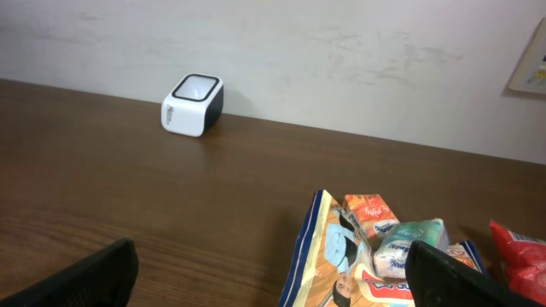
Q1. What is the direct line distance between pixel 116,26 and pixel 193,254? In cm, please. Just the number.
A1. 56.3

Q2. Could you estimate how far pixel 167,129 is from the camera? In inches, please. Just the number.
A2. 21.3

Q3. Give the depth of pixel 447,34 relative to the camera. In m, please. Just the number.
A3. 0.499

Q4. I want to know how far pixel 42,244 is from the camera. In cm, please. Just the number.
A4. 29.1

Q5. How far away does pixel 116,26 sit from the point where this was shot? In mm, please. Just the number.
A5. 610

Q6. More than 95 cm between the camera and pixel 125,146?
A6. No

